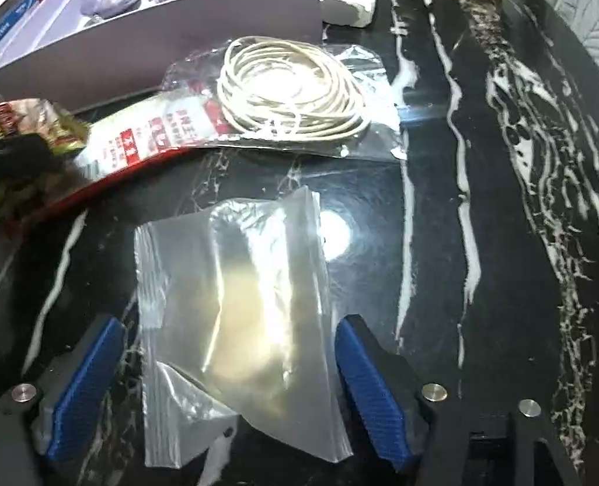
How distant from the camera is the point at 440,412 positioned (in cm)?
7.1

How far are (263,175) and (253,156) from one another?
0.044 feet

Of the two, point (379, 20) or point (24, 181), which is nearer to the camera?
point (24, 181)

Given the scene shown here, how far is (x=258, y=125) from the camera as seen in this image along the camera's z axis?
162 millimetres

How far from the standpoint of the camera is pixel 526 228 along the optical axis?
14.5cm

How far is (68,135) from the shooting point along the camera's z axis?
0.133m

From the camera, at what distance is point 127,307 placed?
5.34 inches

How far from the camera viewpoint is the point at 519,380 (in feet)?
0.379

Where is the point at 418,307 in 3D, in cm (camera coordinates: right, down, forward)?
(4.6, 2.5, 13.2)

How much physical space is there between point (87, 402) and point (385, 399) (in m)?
0.074

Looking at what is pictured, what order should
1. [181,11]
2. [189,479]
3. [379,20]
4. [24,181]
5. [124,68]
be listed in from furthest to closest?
[379,20] > [124,68] > [181,11] > [24,181] > [189,479]

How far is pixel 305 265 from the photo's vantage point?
13.9 cm

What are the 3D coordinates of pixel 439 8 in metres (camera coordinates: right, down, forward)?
(0.128, -0.190, 0.240)

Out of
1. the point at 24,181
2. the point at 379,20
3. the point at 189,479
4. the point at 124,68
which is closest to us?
the point at 189,479

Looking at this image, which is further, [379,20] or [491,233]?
[379,20]

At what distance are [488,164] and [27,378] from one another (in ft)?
0.794

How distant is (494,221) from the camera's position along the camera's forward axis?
147mm

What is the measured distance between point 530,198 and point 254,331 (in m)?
0.145

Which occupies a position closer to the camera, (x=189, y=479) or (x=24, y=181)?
(x=189, y=479)

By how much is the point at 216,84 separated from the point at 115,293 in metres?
0.118

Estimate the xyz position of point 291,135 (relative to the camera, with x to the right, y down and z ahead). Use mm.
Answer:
(-3, -49, 160)

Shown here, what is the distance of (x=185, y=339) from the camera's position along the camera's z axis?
0.128 metres

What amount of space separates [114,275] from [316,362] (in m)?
0.094
